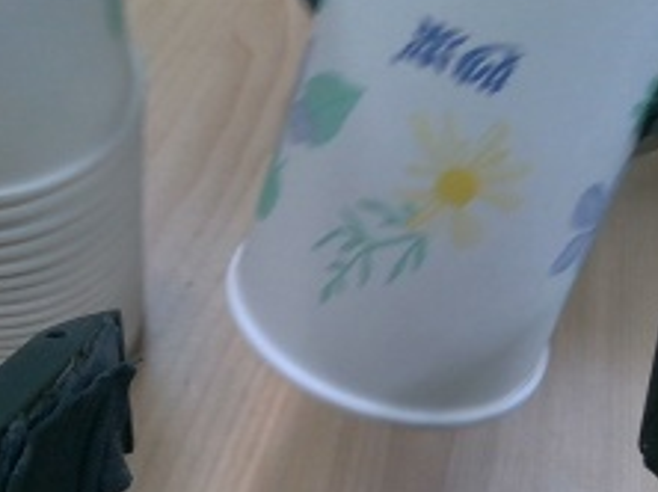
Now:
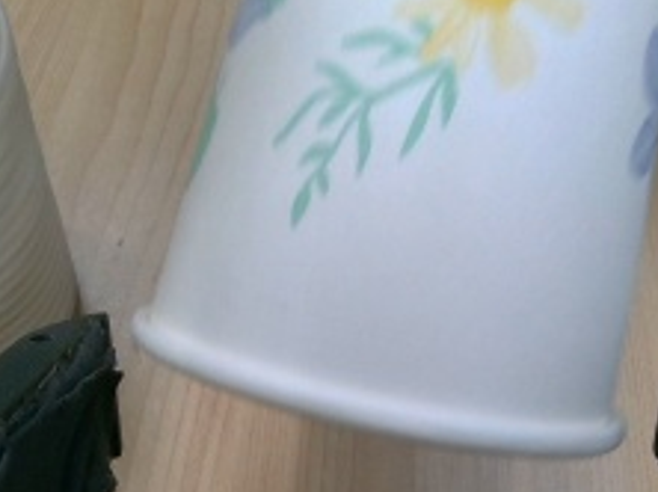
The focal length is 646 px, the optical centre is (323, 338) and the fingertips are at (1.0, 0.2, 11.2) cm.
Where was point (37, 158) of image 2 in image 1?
[138, 198]
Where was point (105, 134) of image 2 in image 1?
[193, 186]
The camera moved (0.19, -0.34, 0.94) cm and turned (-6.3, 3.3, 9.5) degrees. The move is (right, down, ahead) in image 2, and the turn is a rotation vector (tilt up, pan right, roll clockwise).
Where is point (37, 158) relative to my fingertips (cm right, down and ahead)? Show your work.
Same point in image 1: (138, 198)
Lens distortion: small
Without the rotation = (138, 198) rotated by (6.3, -3.3, -9.5) degrees = (63, 156)
Disparity in x = 63 − 37 = 26 px
Pixels from centre = 63 − 323 = -260 px
Depth = (focal length × move right − pixels from centre × move ahead) / disparity = (646 × 0.19 − (-260) × 0.94) / 26 = (122.74 − (-244.4)) / 26 = 367.14 / 26 = 14.1 cm
Right of the camera = (x − centre x) × depth / focal length = (37 − 323) × 14.1 / 646 = -6.2 cm
Down from the camera = (y − centre y) × depth / focal length = (158 − 338) × 14.1 / 646 = -3.9 cm
From the fingertips = (right, down, depth) − fingertips = (-6.2, -3.9, 14.1) − (1.0, 0.2, 11.2) = (-7.2, -4.1, 2.9) cm
Would the fingertips close on that exact spot? no
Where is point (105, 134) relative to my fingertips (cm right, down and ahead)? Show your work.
Same point in image 1: (193, 186)
Lens distortion: small
Without the rotation = (193, 186) rotated by (6.3, -3.3, -9.5) degrees = (119, 134)
Disparity in x = 119 − 105 = 14 px
Pixels from centre = 119 − 323 = -204 px
Depth = (focal length × move right − pixels from centre × move ahead) / disparity = (646 × 0.19 − (-204) × 0.94) / 14 = (122.74 − (-191.76)) / 14 = 314.5 / 14 = 22.5 cm
Right of the camera = (x − centre x) × depth / focal length = (105 − 323) × 22.5 / 646 = -7.6 cm
Down from the camera = (y − centre y) × depth / focal length = (134 − 338) × 22.5 / 646 = -7.1 cm
From the fingertips = (right, down, depth) − fingertips = (-7.6, -7.1, 22.5) − (1.0, 0.2, 11.2) = (-8.6, -7.3, 11.3) cm
Would the fingertips close on that exact spot? no
